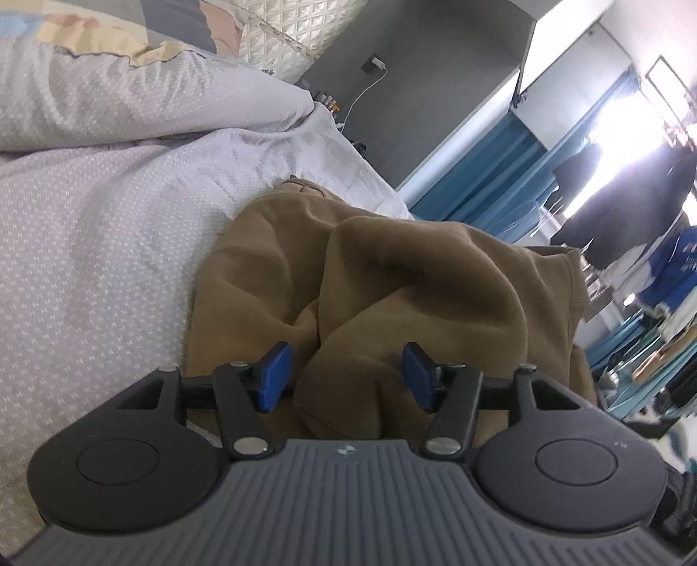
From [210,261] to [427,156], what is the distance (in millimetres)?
1326

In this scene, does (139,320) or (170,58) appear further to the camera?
(170,58)

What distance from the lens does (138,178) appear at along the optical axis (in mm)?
234

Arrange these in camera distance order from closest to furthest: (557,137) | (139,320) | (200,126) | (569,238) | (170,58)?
(139,320) < (170,58) < (200,126) < (569,238) < (557,137)

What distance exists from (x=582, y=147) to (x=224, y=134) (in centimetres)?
220.3

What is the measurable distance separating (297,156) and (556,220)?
1960 millimetres

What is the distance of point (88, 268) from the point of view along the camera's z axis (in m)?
0.159

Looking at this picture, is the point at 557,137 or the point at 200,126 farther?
the point at 557,137

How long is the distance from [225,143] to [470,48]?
135.5 cm

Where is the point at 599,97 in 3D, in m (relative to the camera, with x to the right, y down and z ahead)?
(1.745, -1.235, 1.533)

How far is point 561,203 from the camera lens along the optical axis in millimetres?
1618

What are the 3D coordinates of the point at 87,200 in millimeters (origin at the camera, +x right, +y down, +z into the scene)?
(-198, -55, 181)

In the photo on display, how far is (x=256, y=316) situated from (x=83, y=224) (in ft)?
0.475

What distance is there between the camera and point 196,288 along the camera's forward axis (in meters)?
0.230

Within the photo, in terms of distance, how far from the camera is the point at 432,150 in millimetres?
1365

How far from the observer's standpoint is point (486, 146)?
197.1 centimetres

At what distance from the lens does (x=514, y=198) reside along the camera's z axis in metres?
1.926

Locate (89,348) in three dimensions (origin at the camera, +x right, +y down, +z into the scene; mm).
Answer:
(-145, 42, 134)

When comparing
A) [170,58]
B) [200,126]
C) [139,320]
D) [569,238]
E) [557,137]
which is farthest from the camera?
[557,137]

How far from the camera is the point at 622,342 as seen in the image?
5.593ft

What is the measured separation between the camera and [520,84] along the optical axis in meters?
1.313

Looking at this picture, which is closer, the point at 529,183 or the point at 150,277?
the point at 150,277

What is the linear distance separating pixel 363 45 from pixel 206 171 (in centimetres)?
121.9
